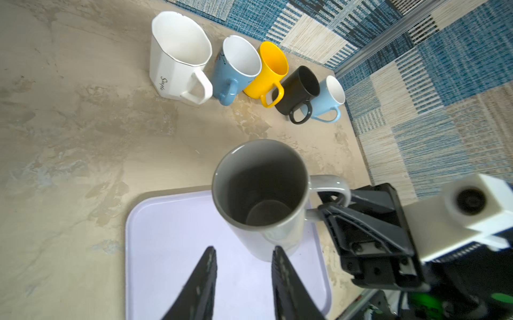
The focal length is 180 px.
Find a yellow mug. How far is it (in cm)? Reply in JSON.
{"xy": [257, 87], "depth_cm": 40.2}
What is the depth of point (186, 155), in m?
0.32
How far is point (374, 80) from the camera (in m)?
0.71
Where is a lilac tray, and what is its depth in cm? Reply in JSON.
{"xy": [175, 224], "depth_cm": 27.7}
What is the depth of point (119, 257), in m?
0.23
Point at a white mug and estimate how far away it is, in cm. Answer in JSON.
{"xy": [180, 52], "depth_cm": 29.6}
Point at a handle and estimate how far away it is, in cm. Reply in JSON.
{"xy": [198, 100], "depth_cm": 28.9}
